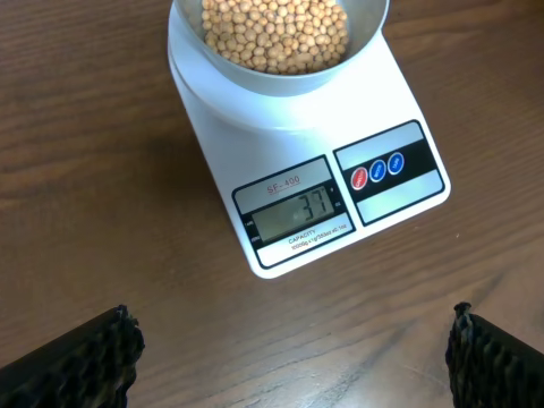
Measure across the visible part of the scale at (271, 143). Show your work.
Real span ≈ 15.1 cm
Edges: (201, 146), (403, 78)
Span in pixels = √((403 − 201)² + (146 − 78)²) = 213 px
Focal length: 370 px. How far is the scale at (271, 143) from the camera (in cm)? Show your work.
Depth = focal length × real span ÷ span in pixels = 370 × 15.1 ÷ 213 = 26.2 cm
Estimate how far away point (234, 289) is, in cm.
24.4
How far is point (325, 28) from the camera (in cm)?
23.2
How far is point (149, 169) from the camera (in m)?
0.252
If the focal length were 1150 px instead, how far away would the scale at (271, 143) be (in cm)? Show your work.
Depth = focal length × real span ÷ span in pixels = 1150 × 15.1 ÷ 213 = 81.5 cm
